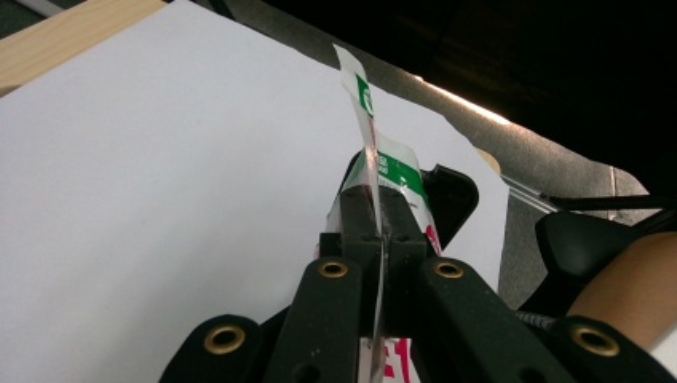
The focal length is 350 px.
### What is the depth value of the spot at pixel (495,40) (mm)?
Roughly 1171 millimeters from the viewpoint.

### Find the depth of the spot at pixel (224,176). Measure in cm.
33.5 centimeters, roughly.

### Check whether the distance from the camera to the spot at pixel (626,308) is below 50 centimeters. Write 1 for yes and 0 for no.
1

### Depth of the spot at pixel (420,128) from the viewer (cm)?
43.6 centimeters from the camera.

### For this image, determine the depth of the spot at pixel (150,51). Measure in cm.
About 40.7 centimeters from the camera.

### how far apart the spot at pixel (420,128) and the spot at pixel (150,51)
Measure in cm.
Approximately 33.8 centimeters.

